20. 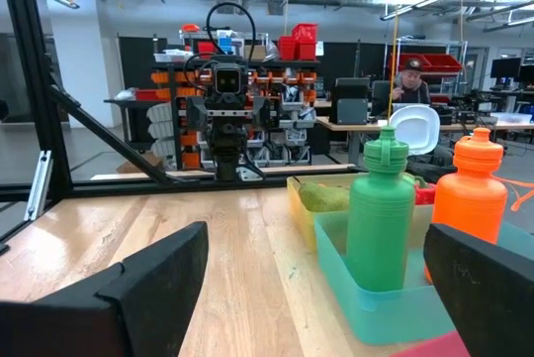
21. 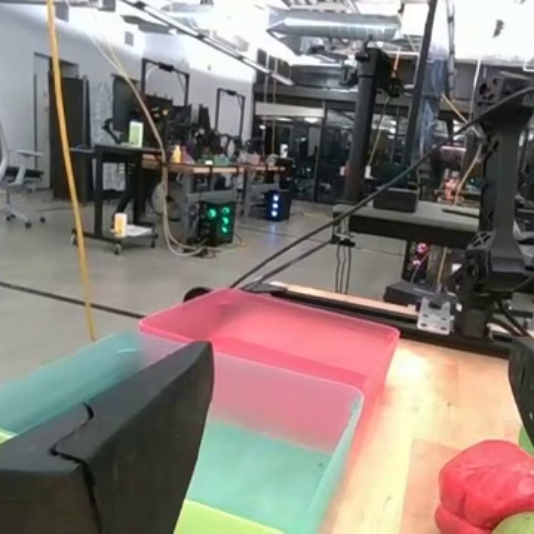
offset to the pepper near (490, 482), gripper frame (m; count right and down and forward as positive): 0.106, 0.187, 0.158
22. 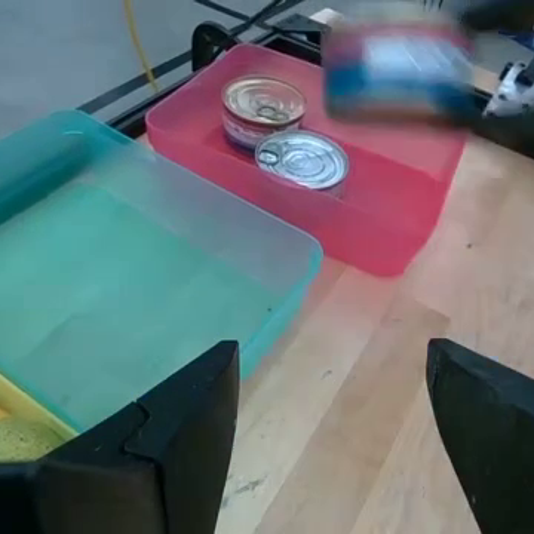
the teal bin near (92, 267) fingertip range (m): 0.308
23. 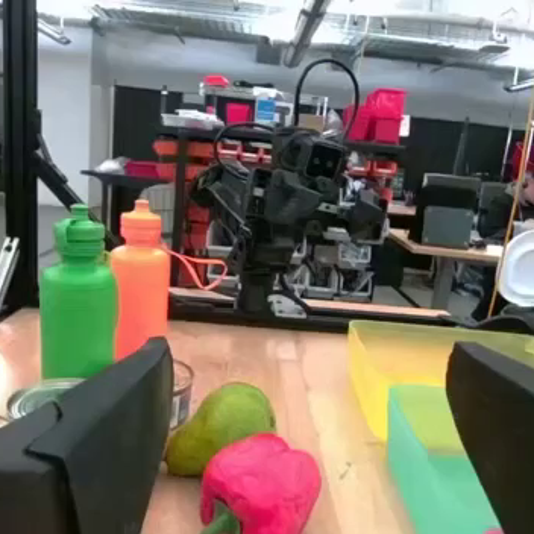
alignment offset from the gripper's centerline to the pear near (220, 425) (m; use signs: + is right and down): -0.042, 0.187
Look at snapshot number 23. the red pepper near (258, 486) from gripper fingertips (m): 0.227
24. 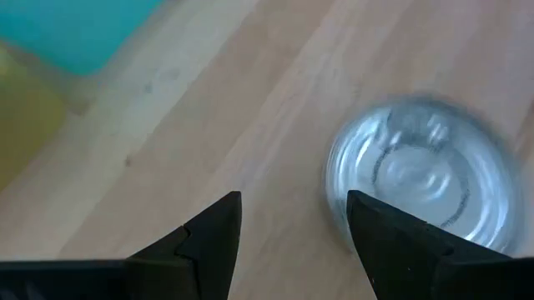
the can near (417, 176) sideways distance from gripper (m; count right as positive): 0.064
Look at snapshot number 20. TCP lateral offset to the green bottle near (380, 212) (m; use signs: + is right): 0.092
